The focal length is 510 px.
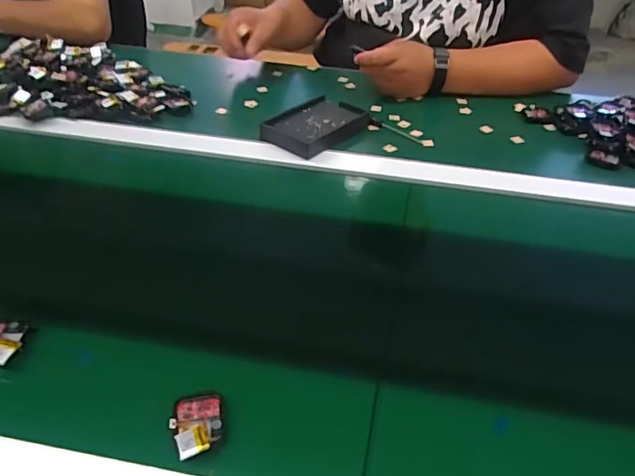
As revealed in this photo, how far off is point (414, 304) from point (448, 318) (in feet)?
0.26

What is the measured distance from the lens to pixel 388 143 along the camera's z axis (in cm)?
70.8

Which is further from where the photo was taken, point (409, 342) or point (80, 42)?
point (409, 342)

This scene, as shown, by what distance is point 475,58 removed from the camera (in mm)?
807

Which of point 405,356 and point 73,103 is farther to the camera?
point 405,356

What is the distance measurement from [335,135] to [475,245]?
48.9cm

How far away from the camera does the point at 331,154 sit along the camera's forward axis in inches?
26.97

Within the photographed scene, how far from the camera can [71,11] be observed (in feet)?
3.04

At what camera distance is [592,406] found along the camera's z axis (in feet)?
3.20

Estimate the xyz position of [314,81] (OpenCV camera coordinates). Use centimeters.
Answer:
(-0.3, -26.6, 87.7)

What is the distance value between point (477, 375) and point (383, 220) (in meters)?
0.46

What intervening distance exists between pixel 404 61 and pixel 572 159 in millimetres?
288

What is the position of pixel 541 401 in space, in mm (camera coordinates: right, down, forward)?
(457, 333, 1023)

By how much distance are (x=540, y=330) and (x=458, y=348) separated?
171 millimetres

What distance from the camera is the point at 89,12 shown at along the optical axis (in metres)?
0.93

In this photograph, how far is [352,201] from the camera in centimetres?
79.3

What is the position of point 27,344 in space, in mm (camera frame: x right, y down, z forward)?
(-241, 89, 444)

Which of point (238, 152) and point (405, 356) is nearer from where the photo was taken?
point (238, 152)

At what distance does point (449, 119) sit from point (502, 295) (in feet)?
1.47

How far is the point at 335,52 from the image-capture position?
113.5 cm

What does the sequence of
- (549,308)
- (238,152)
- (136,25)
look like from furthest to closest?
(136,25)
(549,308)
(238,152)

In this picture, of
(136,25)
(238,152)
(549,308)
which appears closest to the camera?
(238,152)

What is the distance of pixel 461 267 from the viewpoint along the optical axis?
107.0 cm
